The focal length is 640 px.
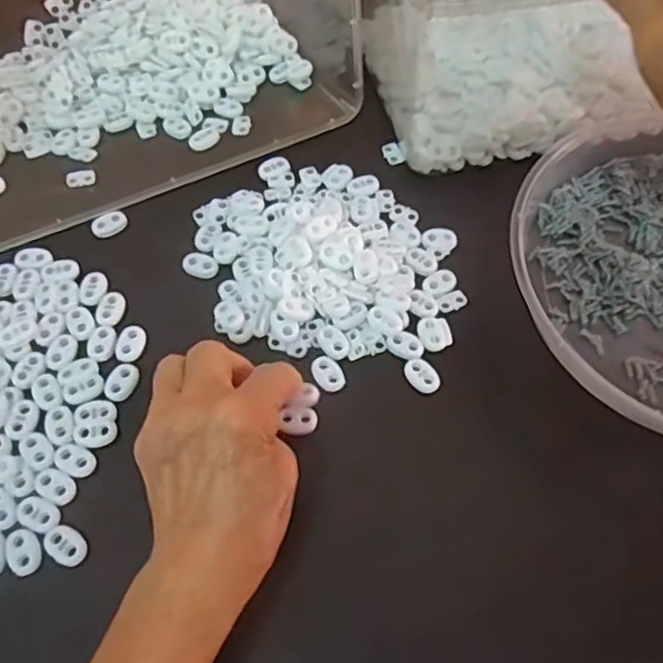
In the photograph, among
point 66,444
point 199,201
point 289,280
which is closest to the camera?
point 66,444

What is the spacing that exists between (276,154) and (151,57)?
0.408ft

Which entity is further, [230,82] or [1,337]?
[230,82]

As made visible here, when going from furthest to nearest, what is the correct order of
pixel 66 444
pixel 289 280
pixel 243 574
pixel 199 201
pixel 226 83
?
pixel 226 83, pixel 199 201, pixel 289 280, pixel 66 444, pixel 243 574

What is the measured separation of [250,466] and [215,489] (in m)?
0.018

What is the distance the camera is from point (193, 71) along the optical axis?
0.477 meters

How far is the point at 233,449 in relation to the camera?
273 mm

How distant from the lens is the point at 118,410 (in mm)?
358

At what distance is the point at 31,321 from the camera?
1.247ft

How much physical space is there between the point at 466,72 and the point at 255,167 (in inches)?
6.40

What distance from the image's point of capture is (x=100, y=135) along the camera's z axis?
45.9 centimetres

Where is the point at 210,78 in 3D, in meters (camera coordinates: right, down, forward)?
(-0.089, -0.186, 0.471)

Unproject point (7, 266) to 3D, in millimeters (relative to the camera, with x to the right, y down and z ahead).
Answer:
(-202, -40, 402)

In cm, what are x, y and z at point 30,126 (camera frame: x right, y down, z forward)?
(-21.5, -14.6, 45.9)

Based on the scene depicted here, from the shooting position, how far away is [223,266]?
405 millimetres

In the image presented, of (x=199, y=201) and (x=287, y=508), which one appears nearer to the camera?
(x=287, y=508)

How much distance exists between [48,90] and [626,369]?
437 millimetres

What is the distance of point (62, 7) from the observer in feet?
1.521

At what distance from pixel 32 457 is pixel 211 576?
141 millimetres

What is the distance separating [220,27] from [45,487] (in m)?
0.347

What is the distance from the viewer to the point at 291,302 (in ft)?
1.232

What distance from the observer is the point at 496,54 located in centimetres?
45.4

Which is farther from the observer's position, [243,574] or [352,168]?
[352,168]
